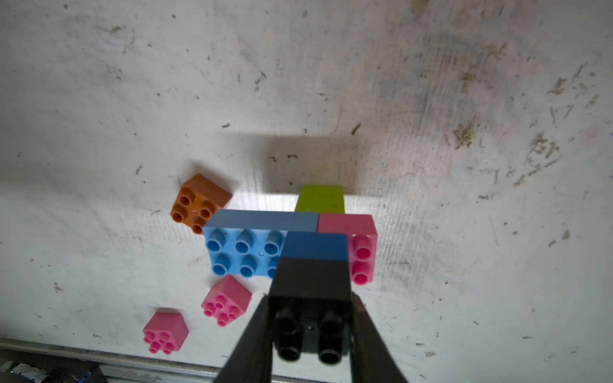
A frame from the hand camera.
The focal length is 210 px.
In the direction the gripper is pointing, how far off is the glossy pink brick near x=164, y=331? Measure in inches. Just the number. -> 2.8
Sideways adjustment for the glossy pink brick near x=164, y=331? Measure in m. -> left by 0.152
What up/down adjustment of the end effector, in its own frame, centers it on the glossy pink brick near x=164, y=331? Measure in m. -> down by 0.133
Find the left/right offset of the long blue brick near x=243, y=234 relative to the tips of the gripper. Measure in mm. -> left by 38
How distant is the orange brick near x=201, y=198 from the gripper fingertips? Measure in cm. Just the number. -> 11.2
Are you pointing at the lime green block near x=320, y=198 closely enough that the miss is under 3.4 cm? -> Yes.
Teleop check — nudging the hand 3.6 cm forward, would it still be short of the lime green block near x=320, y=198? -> Yes.
